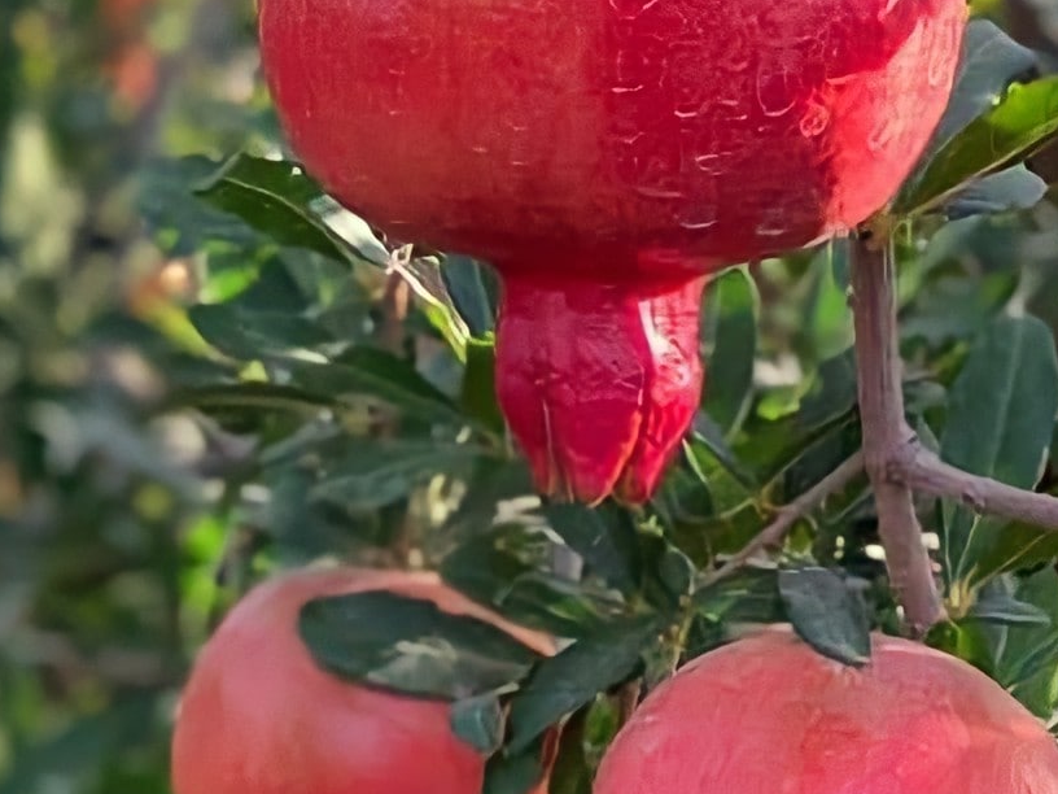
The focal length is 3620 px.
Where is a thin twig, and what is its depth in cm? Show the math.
Position in the image: (888, 435)
Opposite edges: (861, 238), (919, 631)
Apparent span = √((919 − 861)² + (631 − 238)²) = 397 px
Actual span ≈ 6.2 cm
Depth = focal length × actual span ÷ apparent span = 3620 × 6.2 ÷ 397 = 56.5 cm
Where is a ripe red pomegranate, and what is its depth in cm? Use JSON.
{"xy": [608, 31], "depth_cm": 46.9}
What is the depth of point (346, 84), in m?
0.484
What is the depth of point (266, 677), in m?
0.665
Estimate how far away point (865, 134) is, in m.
0.490
